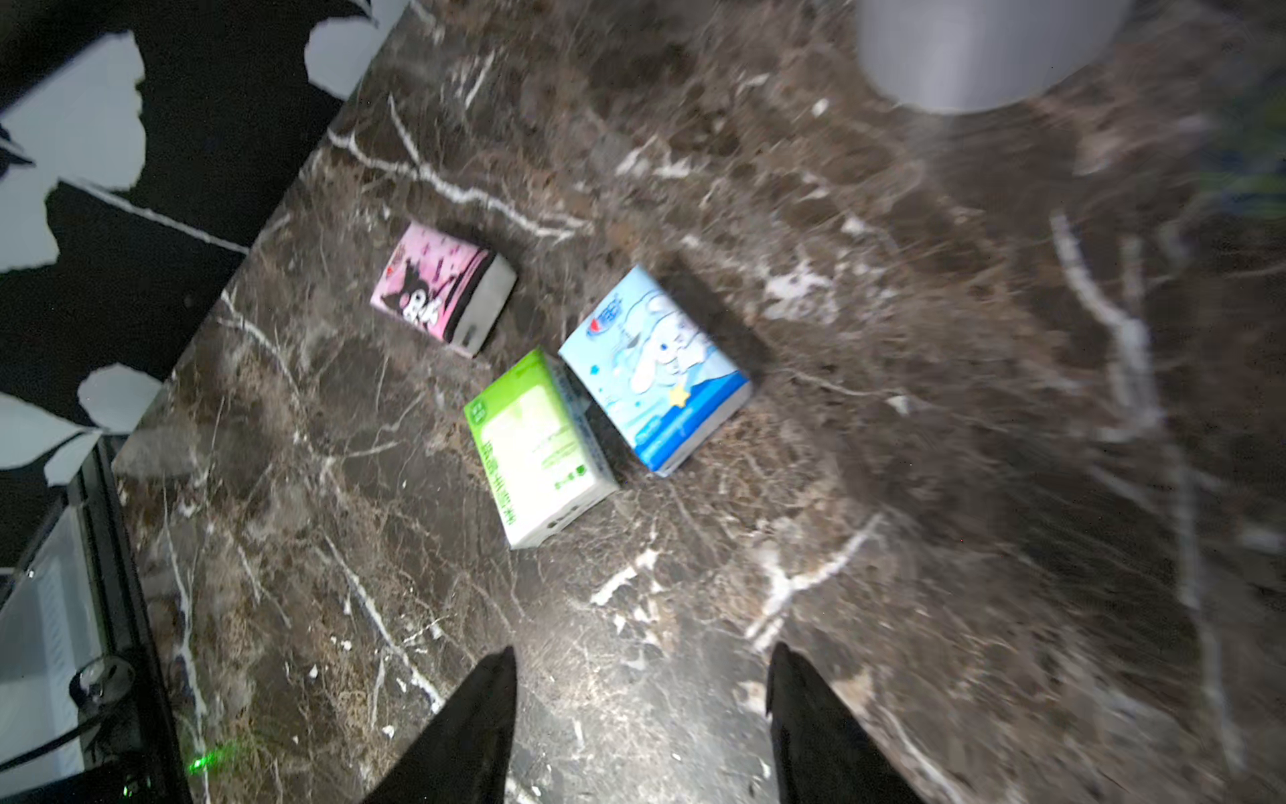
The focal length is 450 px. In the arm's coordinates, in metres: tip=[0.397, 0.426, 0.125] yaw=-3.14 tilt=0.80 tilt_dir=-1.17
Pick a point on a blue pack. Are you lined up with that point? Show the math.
Blue pack: at (654, 370)
Going straight down, the gripper lands at: (732, 608)
Error right in the picture: about -0.023 m
Error up in the picture: about 0.090 m
Picture right, in the arm's axes = (cos(yaw), sin(yaw)) = (cos(-3.14), sin(-3.14)) = (-1.000, -0.002)
Picture up, in the arm's axes = (-sin(yaw), cos(yaw)) = (0.002, -1.000)
Move = error right * picture right + error up * picture up = -0.023 * (-1.000, -0.002) + 0.090 * (0.002, -1.000) = (0.023, -0.090) m
Goal = tip + move = (0.397, 0.426) + (0.023, -0.090) = (0.420, 0.336) m
Distance to move = sqrt(0.023^2 + (-0.090)^2) = 0.093 m
Lined up (within 0.02 m)? 0.093 >= 0.02, so no
